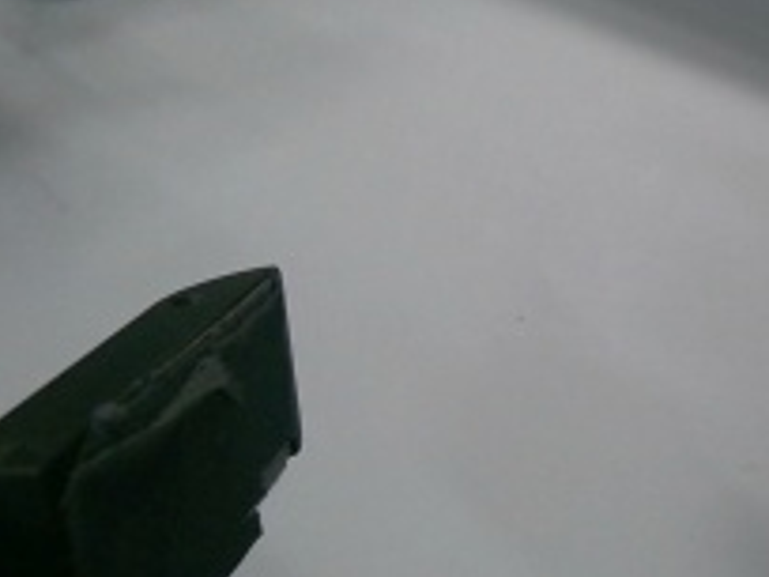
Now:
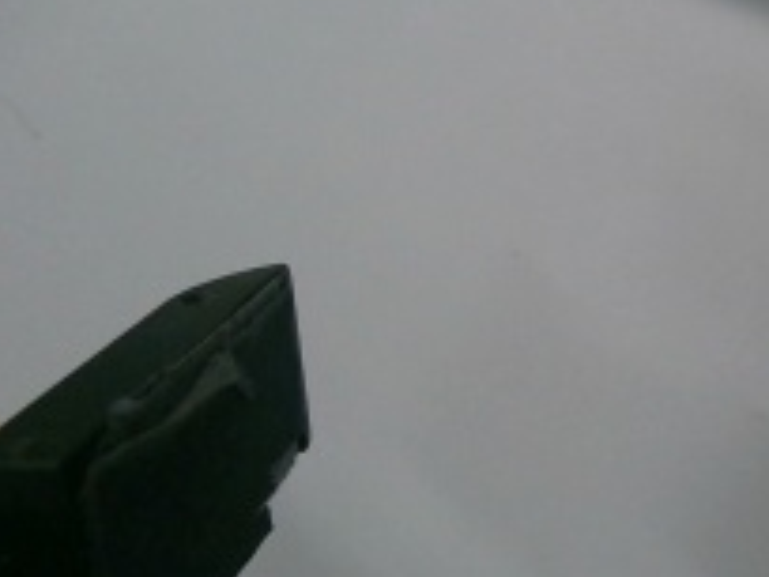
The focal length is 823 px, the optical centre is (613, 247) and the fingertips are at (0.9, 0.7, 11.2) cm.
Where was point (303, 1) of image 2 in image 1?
[316, 79]
